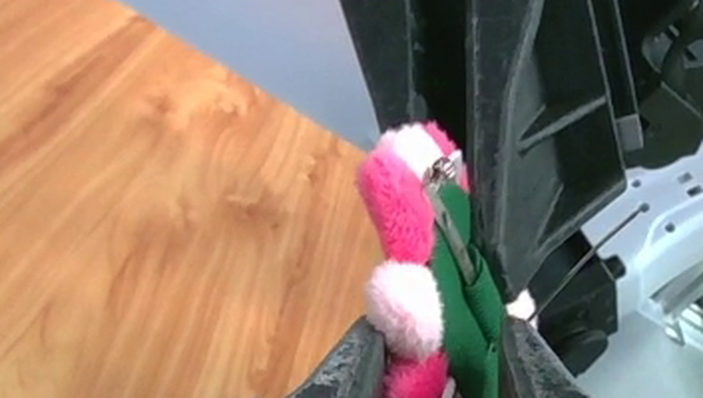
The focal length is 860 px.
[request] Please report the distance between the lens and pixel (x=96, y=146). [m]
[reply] 0.558 metres
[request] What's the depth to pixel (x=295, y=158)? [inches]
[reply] 26.5 inches
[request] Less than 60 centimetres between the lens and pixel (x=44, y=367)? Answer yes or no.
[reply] yes
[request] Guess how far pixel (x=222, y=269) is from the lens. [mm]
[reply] 533 millimetres
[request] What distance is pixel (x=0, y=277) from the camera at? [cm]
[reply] 44.3 centimetres
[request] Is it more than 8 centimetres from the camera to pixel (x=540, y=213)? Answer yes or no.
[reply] yes
